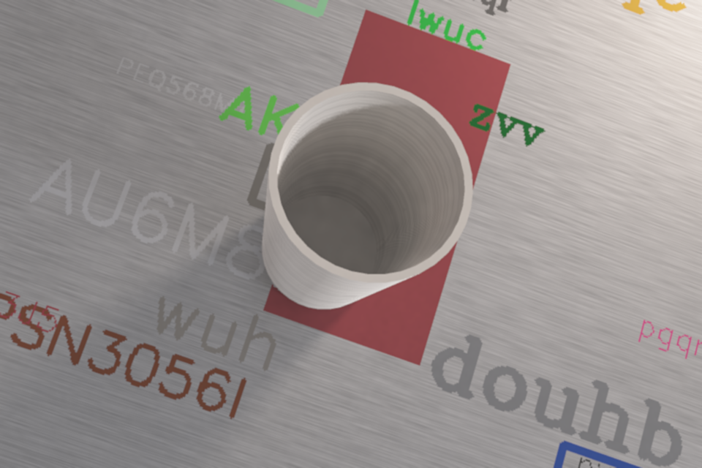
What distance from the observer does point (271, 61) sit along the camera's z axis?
0.600 meters

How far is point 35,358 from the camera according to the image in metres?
0.550

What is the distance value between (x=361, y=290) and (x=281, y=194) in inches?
2.64

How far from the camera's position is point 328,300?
544 mm

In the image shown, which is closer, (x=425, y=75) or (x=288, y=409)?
(x=288, y=409)

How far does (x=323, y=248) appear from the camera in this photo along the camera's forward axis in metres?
0.580

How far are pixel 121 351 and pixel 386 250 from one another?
4.54 inches

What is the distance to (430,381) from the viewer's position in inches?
22.79

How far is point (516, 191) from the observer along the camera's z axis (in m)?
0.607

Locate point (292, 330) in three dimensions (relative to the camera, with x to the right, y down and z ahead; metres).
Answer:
(-0.024, 0.040, 0.573)

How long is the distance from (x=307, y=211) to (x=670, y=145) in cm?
17.3

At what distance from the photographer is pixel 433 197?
52.0 cm

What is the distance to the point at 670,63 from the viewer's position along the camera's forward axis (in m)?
0.637

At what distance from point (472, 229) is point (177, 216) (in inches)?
5.02

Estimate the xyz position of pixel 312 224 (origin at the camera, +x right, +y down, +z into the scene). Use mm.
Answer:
(-16, -4, 581)

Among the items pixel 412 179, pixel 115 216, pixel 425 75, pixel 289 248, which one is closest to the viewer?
pixel 289 248

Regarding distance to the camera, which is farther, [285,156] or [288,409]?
[288,409]

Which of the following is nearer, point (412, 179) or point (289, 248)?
point (289, 248)

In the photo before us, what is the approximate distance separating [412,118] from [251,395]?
138 mm

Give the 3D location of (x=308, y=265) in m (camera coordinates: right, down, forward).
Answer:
(-0.015, 0.011, 0.484)

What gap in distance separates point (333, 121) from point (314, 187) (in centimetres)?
6.6

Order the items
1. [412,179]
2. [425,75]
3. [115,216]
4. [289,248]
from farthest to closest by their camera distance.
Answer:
[425,75], [115,216], [412,179], [289,248]

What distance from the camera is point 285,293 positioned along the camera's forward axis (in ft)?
1.875
